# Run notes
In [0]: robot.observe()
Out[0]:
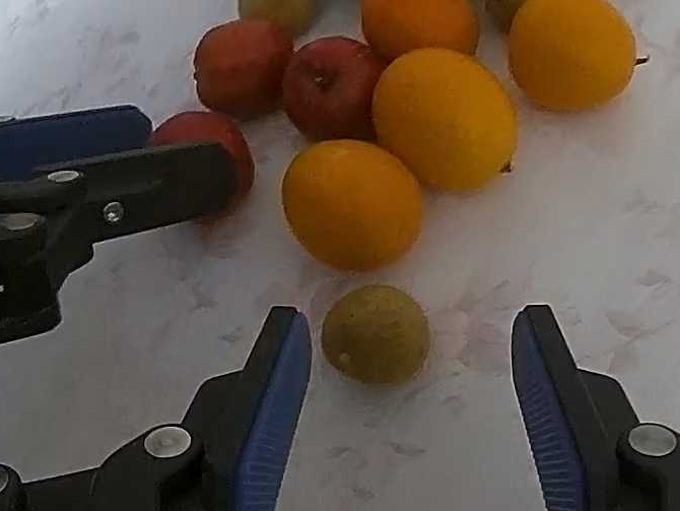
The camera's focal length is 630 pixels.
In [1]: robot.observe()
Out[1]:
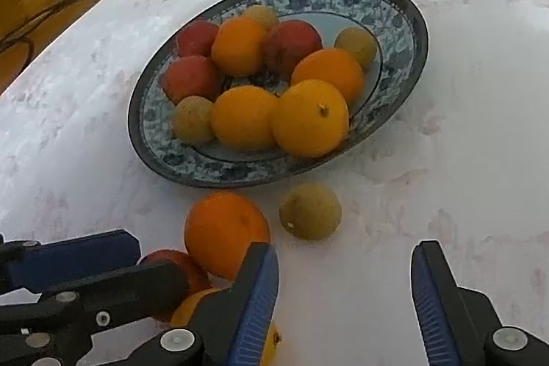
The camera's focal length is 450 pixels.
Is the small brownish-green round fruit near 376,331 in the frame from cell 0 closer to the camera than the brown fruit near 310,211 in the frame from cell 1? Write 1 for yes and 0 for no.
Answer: 1
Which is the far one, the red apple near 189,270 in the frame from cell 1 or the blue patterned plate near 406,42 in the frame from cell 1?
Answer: blue patterned plate
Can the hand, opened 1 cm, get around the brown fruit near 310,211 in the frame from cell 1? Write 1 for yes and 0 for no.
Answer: 0
